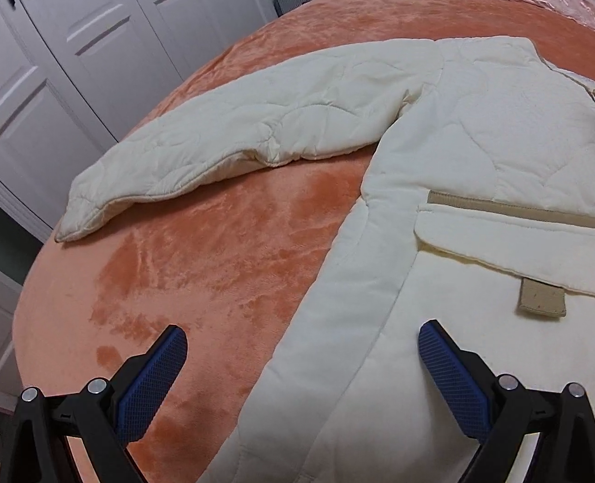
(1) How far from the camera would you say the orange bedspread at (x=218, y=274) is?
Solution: 7.4 in
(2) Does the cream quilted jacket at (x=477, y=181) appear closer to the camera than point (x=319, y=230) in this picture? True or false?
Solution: True
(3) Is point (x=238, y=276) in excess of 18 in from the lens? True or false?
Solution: False
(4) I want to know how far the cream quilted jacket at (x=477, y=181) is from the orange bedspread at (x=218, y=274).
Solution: 7.1 in
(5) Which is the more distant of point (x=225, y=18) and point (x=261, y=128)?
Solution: Point (x=225, y=18)
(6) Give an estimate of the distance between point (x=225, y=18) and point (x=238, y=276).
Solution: 57.1 in
